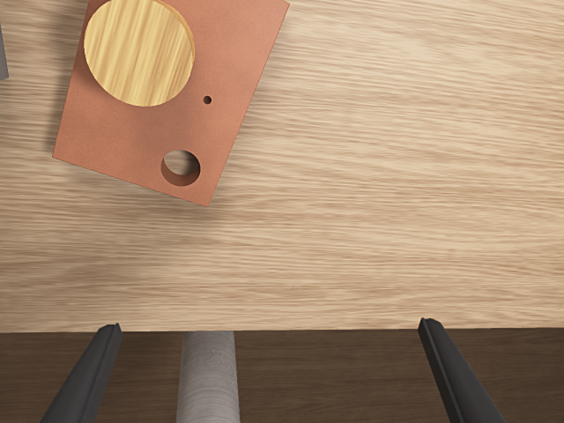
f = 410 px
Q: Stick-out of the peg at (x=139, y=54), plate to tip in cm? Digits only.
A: 3.7
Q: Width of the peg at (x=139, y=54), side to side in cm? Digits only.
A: 4.7
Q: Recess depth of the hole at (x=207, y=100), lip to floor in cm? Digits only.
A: 0.7
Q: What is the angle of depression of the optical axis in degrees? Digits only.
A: 62
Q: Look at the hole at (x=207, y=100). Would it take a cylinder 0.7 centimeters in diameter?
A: no
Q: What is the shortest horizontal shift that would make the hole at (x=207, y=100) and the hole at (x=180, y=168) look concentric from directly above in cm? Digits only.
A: 4.5
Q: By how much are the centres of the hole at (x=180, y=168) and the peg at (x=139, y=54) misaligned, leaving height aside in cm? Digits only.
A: 7.0
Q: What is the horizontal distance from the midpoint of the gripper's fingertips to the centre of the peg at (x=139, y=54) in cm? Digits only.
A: 9.0
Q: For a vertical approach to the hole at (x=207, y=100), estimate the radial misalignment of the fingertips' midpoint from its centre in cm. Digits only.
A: 5.2
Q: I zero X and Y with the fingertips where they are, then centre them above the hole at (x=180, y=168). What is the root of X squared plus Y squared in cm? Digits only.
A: 3.9
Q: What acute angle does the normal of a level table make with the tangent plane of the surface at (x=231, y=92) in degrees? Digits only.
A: 90
